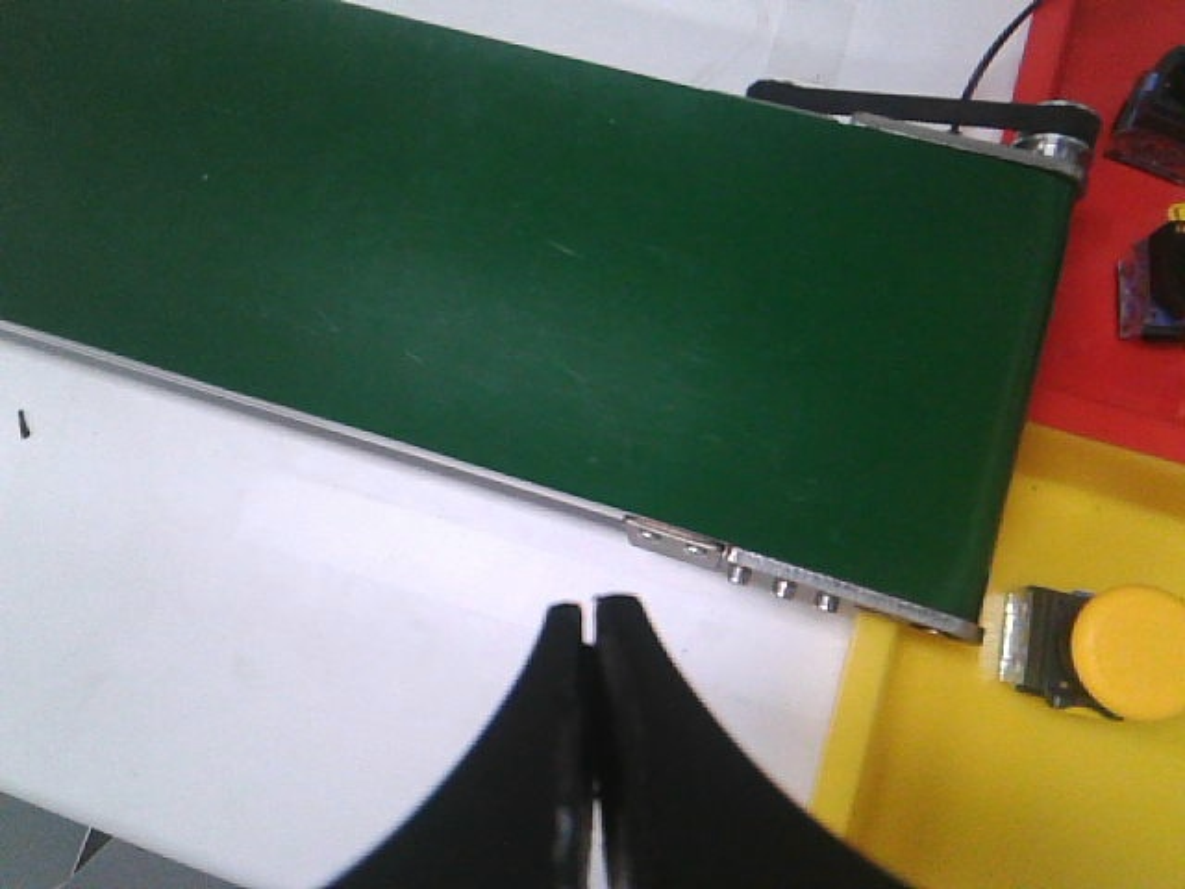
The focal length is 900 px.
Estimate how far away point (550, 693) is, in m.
0.089
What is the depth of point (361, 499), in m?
0.369
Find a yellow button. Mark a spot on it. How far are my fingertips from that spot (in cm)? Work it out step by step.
Where the fingertips would meet: pixel (604, 671), depth ≈ 11.7 cm
Yellow button: pixel (1130, 630), depth ≈ 25.6 cm
Ahead = object depth - fingertip depth = 25.6 - 11.7 = 13.9 cm
Right of the fingertips ≈ 14.8 cm
Down from the fingertips ≈ 2.6 cm
Total distance = √(ahead² + right² + down²) = √(13.9² + 14.8² + 2.6²) = 20.5 cm
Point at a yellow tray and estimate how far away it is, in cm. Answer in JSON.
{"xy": [969, 786], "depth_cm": 32.1}
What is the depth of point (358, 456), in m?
0.373
